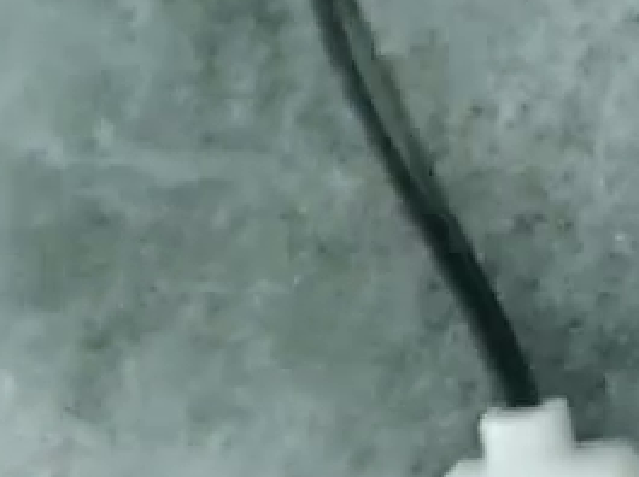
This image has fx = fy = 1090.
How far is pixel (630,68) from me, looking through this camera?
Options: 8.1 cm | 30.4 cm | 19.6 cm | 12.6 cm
12.6 cm
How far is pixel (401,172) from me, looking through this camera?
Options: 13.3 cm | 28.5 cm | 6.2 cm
13.3 cm
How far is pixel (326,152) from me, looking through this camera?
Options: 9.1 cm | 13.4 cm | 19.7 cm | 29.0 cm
13.4 cm
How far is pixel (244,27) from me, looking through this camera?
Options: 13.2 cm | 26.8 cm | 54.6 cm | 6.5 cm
13.2 cm
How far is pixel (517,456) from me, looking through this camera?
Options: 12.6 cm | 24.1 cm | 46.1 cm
12.6 cm
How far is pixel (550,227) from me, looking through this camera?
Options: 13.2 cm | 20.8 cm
13.2 cm
